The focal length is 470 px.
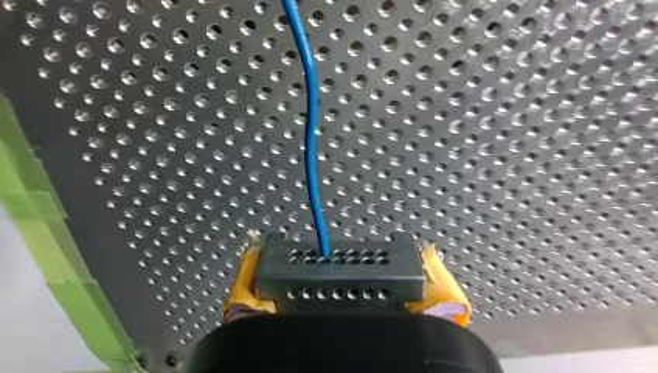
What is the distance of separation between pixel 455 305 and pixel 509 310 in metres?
0.335

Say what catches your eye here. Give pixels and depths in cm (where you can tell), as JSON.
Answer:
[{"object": "black connector", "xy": [339, 275], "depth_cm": 11.2}, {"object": "blue cable", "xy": [311, 140]}]

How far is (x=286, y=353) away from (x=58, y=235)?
35.2 centimetres

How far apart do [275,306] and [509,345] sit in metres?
0.393

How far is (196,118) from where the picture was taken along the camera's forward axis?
307mm

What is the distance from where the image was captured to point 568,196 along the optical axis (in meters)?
0.343

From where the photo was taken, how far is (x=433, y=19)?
0.269 m

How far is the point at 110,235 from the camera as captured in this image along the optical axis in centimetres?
36.3

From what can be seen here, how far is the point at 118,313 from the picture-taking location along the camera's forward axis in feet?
1.367

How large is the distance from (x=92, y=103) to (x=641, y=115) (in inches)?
13.95

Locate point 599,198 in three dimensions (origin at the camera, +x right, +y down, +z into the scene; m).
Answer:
(0.197, -0.001, 0.343)

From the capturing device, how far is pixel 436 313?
11.5cm

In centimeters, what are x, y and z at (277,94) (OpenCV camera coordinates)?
(-3.4, -6.7, 29.5)

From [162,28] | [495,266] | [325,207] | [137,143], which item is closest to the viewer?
[162,28]

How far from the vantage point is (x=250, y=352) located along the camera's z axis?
7.8cm

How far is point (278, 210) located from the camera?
35.1 cm

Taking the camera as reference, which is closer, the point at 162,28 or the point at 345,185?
the point at 162,28

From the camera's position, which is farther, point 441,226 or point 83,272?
point 83,272
